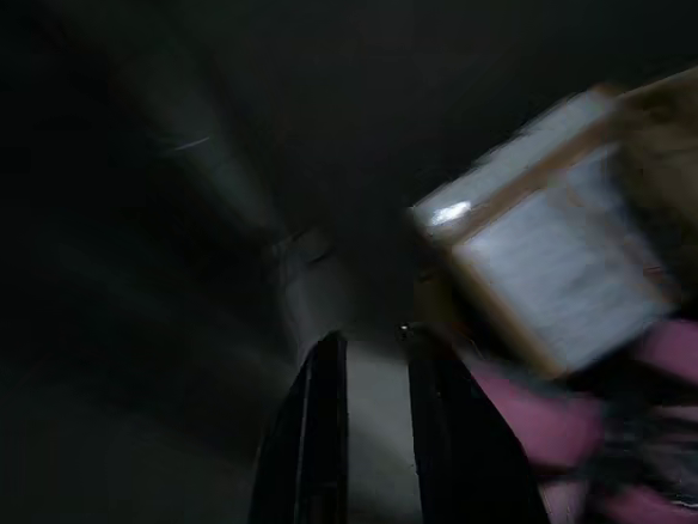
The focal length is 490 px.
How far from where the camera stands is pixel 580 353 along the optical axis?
43.7 cm

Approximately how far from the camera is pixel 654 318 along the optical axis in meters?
0.441

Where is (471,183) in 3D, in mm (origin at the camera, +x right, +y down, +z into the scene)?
(119, -76, 471)

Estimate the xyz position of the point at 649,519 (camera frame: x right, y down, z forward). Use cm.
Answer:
(25.5, 21.8, 41.6)

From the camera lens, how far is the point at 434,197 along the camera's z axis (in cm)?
47.7

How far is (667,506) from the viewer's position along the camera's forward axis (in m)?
0.413

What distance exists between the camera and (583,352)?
437mm

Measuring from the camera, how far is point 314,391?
0.280ft

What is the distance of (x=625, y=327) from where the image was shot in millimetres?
439

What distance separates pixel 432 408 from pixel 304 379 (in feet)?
0.076

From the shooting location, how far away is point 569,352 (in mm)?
439

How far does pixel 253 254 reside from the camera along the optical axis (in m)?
0.806

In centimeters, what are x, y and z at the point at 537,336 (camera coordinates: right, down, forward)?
(17.3, 6.9, 44.8)
